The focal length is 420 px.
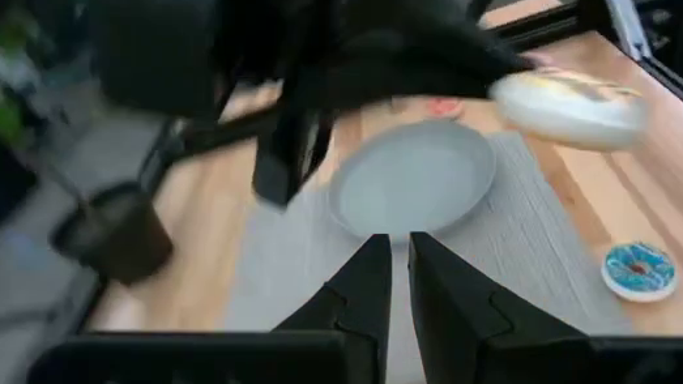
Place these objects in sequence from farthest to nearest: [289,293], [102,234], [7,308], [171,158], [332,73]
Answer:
1. [7,308]
2. [171,158]
3. [102,234]
4. [289,293]
5. [332,73]

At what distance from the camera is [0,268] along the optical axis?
2.695m

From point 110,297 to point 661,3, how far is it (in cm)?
85.5

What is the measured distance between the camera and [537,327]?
0.196 feet

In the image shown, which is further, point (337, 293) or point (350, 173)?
point (350, 173)

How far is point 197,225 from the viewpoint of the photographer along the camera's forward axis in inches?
24.14

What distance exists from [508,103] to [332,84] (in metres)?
0.065

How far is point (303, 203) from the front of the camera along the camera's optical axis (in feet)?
1.836

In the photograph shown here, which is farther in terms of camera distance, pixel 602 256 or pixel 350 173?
pixel 350 173

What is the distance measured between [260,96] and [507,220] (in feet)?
1.956

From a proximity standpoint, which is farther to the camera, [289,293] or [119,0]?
[289,293]

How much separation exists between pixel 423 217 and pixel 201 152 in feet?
1.585

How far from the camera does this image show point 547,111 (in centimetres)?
13.0

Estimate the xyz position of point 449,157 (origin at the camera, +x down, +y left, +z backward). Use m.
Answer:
(-0.042, -0.133, -0.510)

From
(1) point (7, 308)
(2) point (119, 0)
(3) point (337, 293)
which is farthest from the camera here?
(1) point (7, 308)

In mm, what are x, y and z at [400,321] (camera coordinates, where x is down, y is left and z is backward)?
(115, -53, -376)

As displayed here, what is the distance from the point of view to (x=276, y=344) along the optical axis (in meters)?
0.037

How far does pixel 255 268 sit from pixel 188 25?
1.368 feet

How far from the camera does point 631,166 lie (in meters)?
0.403

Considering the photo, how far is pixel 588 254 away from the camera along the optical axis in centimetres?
35.3

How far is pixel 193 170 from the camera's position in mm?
747

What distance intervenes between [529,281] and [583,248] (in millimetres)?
57

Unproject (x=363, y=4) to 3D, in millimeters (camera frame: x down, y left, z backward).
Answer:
(-64, -8, -142)
